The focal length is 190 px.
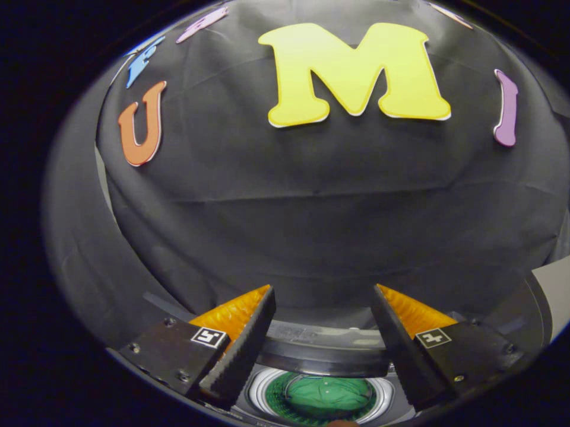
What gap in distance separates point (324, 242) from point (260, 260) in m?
0.226

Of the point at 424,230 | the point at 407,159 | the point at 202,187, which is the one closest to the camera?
the point at 407,159

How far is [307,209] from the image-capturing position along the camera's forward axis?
1.462ft

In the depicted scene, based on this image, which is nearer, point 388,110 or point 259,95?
point 388,110

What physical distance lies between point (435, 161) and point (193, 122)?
0.583m

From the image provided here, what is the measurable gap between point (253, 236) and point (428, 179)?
1.588 feet

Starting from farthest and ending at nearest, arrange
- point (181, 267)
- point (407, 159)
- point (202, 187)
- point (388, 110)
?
point (181, 267)
point (202, 187)
point (407, 159)
point (388, 110)

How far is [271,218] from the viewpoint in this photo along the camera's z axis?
1.599ft

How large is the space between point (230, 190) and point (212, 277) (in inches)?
20.24

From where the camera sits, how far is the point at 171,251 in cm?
71.7

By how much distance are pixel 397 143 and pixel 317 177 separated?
0.616 ft

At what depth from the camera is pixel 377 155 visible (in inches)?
13.21

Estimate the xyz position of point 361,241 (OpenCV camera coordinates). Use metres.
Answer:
(0.198, 0.085, 0.465)

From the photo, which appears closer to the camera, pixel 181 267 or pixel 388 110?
pixel 388 110

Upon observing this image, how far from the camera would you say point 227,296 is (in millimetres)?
835

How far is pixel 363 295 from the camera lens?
607 mm

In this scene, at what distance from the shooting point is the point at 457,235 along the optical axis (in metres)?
0.380

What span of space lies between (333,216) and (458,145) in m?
0.361

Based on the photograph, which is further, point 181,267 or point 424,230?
point 181,267

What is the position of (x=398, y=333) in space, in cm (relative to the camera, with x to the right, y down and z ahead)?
(5.6, 7.6, 6.9)

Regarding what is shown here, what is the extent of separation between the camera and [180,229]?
2.000 ft

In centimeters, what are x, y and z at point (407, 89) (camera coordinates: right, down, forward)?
(21.7, -28.7, 23.6)

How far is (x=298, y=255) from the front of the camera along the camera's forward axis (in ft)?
1.791
